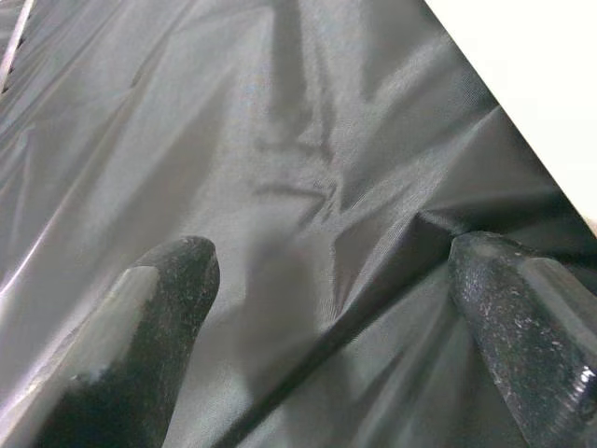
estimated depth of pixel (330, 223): 4.8 inches
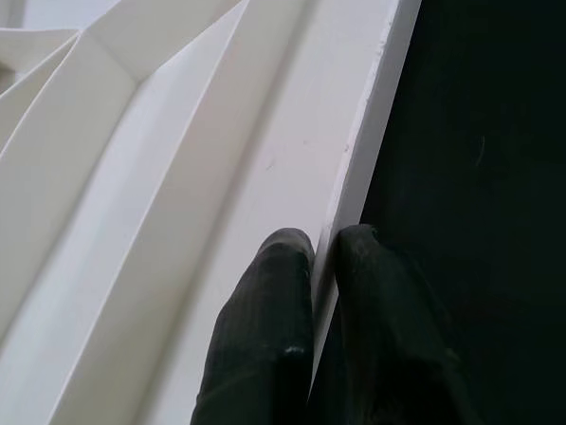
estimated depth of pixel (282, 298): 2.5 inches
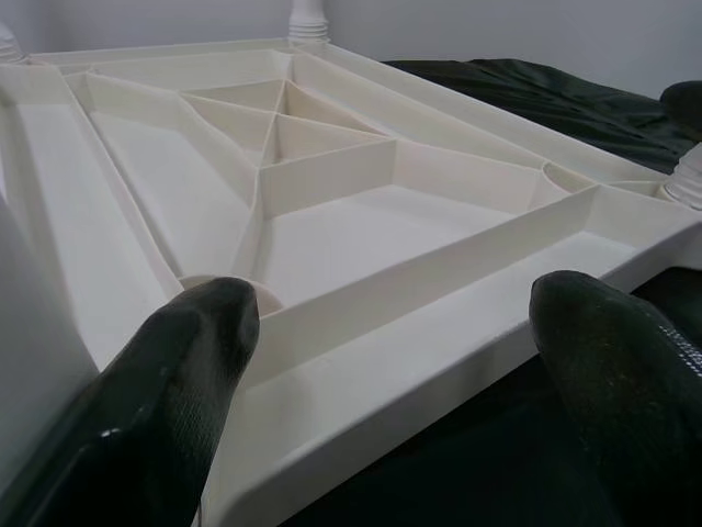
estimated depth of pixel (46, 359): 2.5 inches
